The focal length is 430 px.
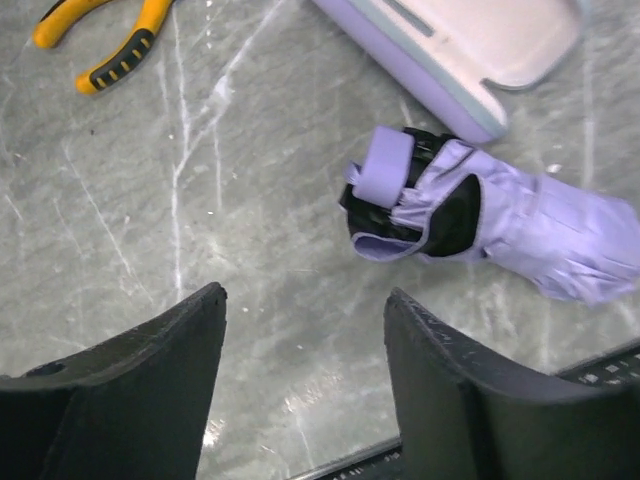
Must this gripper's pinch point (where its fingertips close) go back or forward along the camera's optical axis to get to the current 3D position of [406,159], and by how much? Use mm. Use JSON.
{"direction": "forward", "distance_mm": 88}

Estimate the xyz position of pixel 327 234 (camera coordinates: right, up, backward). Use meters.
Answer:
(0.005, 0.004, -0.292)

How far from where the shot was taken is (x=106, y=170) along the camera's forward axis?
0.945ft

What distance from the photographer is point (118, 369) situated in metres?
0.075

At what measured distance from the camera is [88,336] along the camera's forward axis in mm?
285

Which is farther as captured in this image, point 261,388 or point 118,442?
point 261,388

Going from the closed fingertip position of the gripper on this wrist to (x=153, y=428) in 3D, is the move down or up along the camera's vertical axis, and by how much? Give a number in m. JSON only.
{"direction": "down", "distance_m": 0.019}

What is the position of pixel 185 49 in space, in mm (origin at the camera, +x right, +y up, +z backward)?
(-91, 129, -292)

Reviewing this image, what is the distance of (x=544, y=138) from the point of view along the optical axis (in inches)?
11.78

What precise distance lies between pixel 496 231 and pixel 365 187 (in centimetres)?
7.6

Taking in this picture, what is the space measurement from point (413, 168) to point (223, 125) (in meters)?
0.133

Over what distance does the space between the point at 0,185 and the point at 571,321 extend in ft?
1.306

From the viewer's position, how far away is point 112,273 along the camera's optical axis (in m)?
0.286

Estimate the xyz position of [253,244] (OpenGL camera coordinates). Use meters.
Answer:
(-0.044, -0.003, -0.290)

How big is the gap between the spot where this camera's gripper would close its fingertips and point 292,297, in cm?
14.3

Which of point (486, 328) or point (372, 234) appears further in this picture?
point (486, 328)

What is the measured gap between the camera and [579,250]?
9.36 inches

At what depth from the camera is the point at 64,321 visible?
0.284m

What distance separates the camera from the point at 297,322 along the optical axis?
290mm

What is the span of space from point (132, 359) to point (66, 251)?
244 mm

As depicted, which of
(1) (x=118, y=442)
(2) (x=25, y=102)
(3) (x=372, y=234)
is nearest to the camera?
(1) (x=118, y=442)

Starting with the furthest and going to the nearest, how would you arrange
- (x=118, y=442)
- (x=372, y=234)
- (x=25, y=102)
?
(x=25, y=102) → (x=372, y=234) → (x=118, y=442)

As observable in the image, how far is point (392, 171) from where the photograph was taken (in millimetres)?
233

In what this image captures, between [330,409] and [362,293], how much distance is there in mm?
81

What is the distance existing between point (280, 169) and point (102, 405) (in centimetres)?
23.8

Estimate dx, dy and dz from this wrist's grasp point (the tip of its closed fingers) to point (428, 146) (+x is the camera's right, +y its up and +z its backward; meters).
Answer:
(0.067, 0.072, -0.099)

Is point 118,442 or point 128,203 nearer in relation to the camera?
point 118,442
